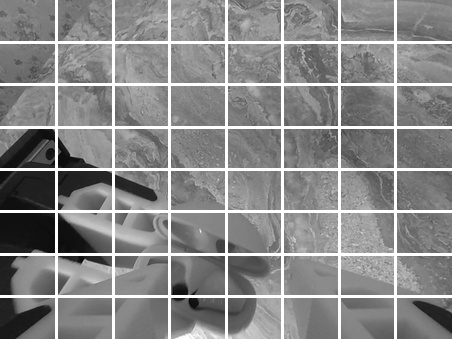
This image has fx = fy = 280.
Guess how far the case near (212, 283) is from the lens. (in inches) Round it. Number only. 4
